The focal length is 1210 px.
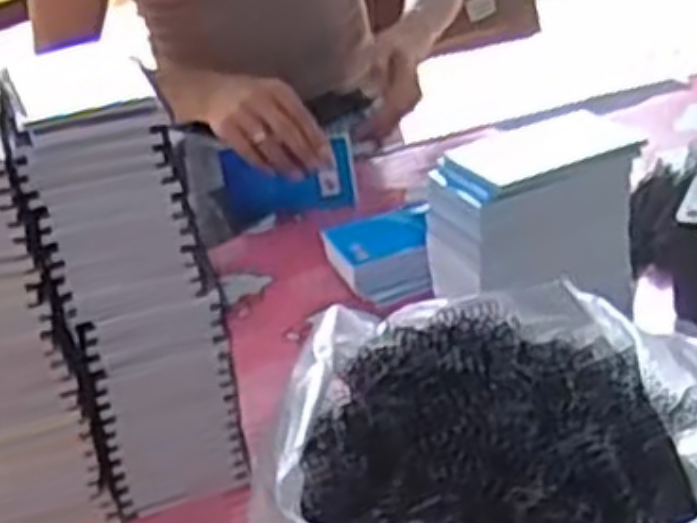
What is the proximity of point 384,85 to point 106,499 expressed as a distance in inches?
23.83

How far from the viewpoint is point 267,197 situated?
123.4cm

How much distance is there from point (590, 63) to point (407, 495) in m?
1.712

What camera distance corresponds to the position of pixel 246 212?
1252mm

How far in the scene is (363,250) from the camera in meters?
1.077

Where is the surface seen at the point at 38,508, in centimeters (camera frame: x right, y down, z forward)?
(-20.7, 16.5, 81.6)

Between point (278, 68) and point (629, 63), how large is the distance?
0.973 meters

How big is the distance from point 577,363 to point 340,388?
0.143 meters

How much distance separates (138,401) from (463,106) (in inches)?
57.86

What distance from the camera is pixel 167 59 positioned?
142.2 cm

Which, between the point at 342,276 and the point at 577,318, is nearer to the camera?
the point at 577,318

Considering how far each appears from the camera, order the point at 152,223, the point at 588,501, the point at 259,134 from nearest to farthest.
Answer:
the point at 588,501 < the point at 152,223 < the point at 259,134

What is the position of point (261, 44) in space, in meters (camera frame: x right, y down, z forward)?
(-0.101, -0.253, 1.426)

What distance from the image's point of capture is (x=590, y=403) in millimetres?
665

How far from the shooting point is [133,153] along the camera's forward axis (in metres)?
0.749

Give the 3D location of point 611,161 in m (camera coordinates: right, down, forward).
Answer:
(0.192, -0.073, 0.882)

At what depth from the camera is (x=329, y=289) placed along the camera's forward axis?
42.33 inches

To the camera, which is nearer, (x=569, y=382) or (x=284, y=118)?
(x=569, y=382)

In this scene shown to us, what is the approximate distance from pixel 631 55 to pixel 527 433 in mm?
1699

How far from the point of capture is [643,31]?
2190 millimetres

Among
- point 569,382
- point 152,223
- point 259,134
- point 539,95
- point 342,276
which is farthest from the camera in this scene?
point 539,95

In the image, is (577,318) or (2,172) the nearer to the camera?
(2,172)

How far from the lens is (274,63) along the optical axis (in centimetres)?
143.6
